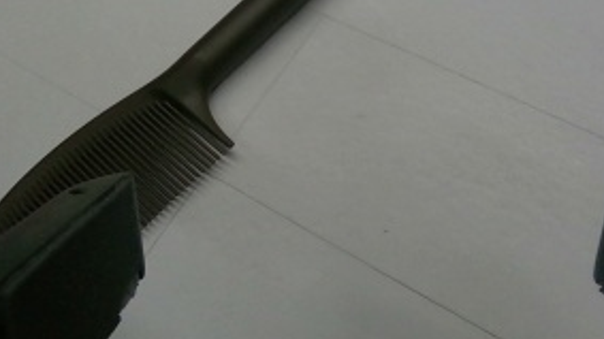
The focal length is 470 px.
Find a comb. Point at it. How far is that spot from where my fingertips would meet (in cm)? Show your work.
Where the fingertips would meet: at (360, 192), depth ≈ 11.2 cm
Comb: at (156, 137), depth ≈ 18.4 cm
Ahead = object depth − fingertip depth = 18.4 − 11.2 = 7.2 cm
Right of the fingertips ≈ -7.5 cm
Down from the fingertips ≈ -1.8 cm
Total distance = √(ahead² + right² + down²) = √(7.2² + (-7.5)² + (-1.8)²) = 10.6 cm
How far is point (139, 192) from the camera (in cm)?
17.9
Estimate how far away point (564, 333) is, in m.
0.160
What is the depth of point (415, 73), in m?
0.204
